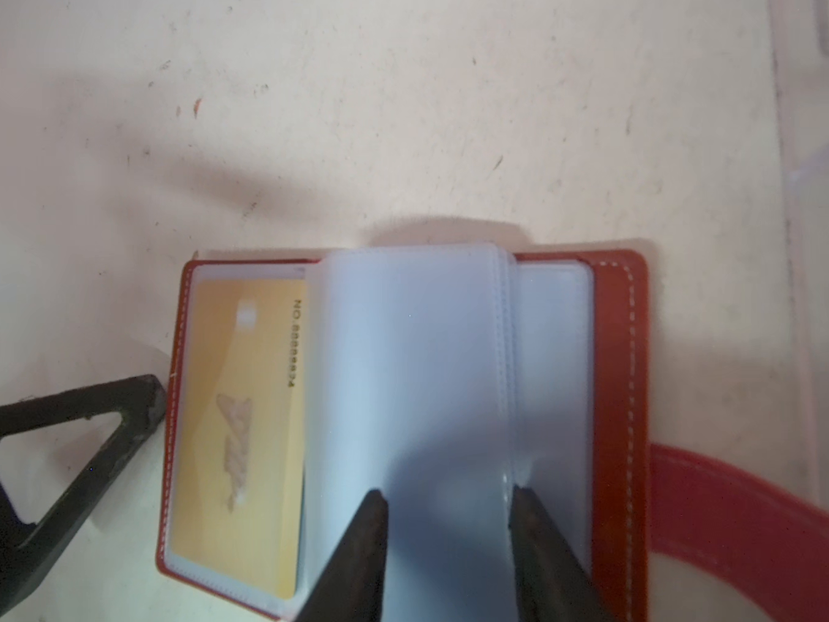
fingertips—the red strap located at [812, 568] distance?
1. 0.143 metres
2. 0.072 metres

2

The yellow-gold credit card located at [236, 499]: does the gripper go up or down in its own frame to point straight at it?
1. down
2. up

1

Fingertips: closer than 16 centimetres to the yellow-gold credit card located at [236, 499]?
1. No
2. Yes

2

